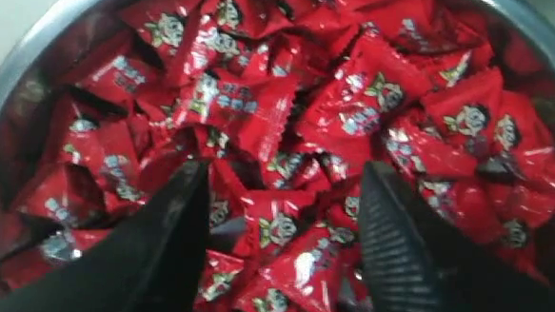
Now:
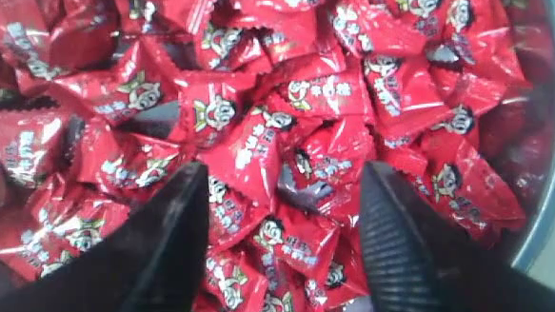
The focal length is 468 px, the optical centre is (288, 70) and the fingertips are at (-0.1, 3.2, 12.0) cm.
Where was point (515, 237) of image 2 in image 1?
out of view
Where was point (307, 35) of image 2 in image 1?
[363, 157]
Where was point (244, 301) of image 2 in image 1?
out of view
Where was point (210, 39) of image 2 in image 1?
[276, 162]
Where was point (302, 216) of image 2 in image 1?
out of view
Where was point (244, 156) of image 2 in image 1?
[305, 270]
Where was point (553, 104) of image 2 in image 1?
out of view
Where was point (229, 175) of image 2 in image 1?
[291, 290]
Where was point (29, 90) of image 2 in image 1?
[115, 210]
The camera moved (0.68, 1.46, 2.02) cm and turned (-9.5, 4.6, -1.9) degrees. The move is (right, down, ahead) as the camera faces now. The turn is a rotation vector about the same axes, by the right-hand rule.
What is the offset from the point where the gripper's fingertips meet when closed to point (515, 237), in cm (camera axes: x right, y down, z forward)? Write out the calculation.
Same point in image 1: out of view, so can't triangulate
Depth ≈ 16.2 cm
Right of the camera = (x - centre x) * depth / focal length = (515 - 288) * 16.2 / 468 = 7.9 cm
Down from the camera = (y - centre y) * depth / focal length = (237 - 70) * 16.2 / 468 = 5.8 cm
Offset = (right, down, depth) - fingertips = (7.9, 5.8, 16.2) - (-0.1, 3.2, 12.0) = (8.0, 2.6, 4.2) cm
Between the fingers? no
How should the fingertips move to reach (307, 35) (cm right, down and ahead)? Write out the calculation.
Same point in image 1: (363, 157)
Lens distortion: small
With the camera's turn undone = (363, 157) rotated by (9.5, -4.6, 1.9) degrees = (322, 80)
Disparity in y = 80 - 35 = 45 px
Pixels from centre = 80 - 70 = 10 px
Depth = (focal length * move down - pixels from centre * move ahead) / disparity = (468 * 1.46 - 10 * 2.02) / 45 = (683.28 - 20.2) / 45 = 663.08 / 45 = 14.7 cm
Right of the camera = (x - centre x) * depth / focal length = (307 - 288) * 14.7 / 468 = 0.6 cm
Down from the camera = (y - centre y) * depth / focal length = (35 - 70) * 14.7 / 468 = -1.1 cm
Offset = (right, down, depth) - fingertips = (0.6, -1.1, 14.7) - (-0.1, 3.2, 12.0) = (0.7, -4.3, 2.7) cm
Between the fingers? no
